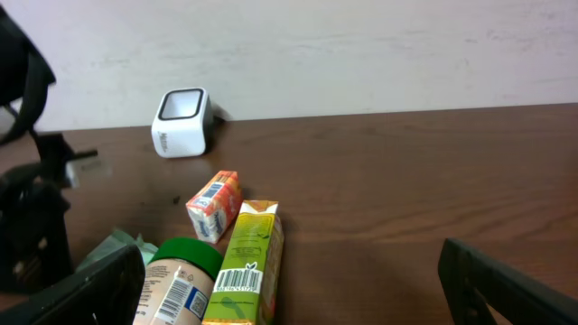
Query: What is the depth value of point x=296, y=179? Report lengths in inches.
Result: 16.7 inches, roughly.
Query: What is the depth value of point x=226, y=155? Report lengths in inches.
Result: 19.8 inches, roughly.
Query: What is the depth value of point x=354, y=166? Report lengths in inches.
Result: 17.3 inches, roughly.
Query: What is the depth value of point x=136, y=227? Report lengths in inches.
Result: 14.2 inches, roughly.
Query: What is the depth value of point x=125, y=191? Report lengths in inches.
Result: 17.0 inches, roughly.
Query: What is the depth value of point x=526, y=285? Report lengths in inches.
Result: 2.5 inches, roughly.
